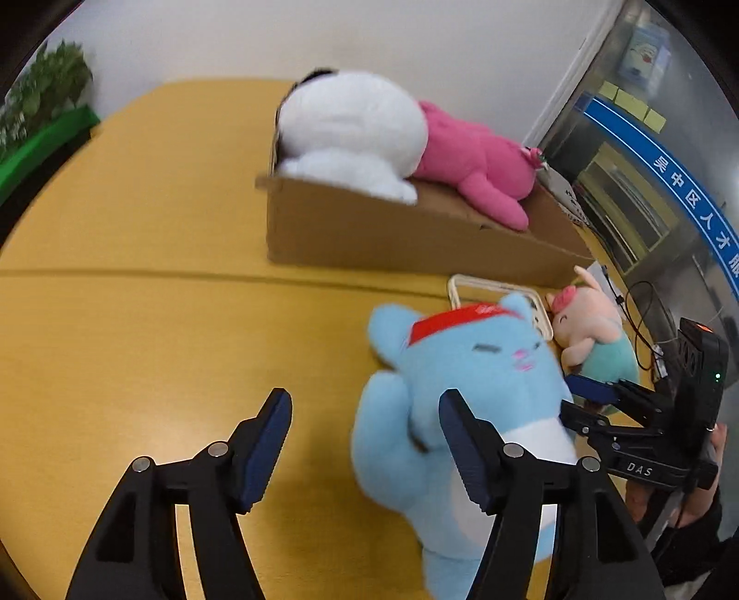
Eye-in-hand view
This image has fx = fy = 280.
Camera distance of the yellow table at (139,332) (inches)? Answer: 6.6 inches
